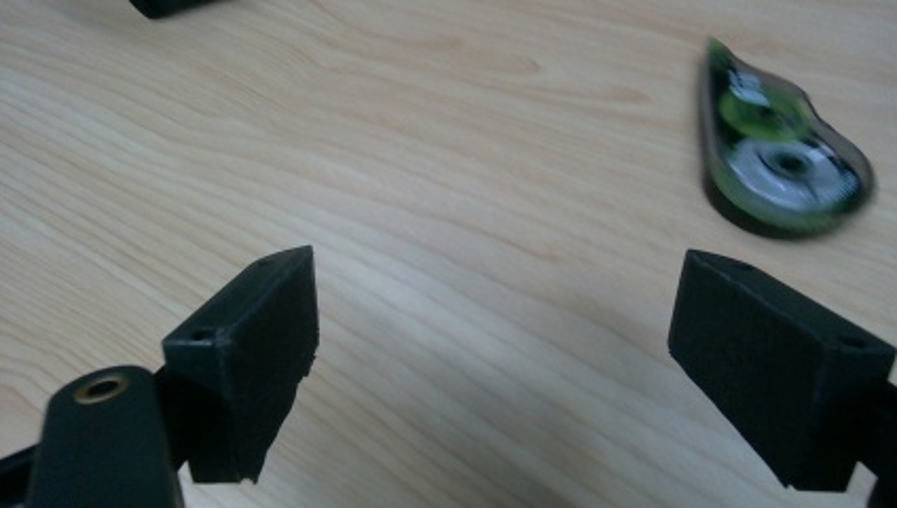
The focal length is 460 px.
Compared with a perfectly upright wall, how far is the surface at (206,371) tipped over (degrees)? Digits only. 42
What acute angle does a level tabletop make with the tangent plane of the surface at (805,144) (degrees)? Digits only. 2
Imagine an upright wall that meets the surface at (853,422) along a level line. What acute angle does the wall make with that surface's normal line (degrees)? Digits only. 49
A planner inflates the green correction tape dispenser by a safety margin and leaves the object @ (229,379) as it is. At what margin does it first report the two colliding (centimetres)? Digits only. 13
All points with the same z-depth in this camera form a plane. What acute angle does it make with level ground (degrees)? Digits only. 33
